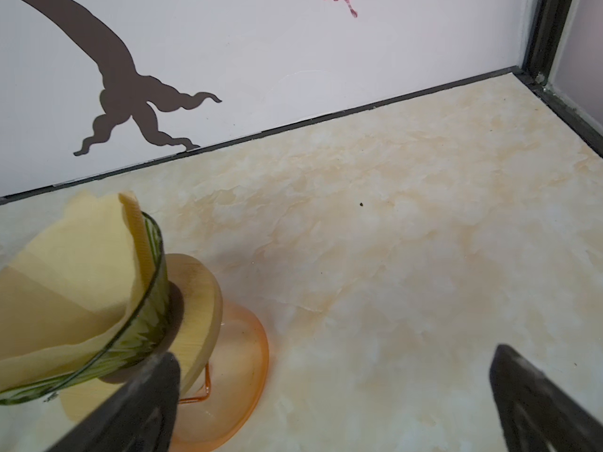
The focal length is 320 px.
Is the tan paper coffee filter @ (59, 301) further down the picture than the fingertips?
No.
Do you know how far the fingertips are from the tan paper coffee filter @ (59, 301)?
0.182 meters.
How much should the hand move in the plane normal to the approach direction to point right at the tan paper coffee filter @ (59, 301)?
Left by 0.157 meters, then down by 0.052 meters.
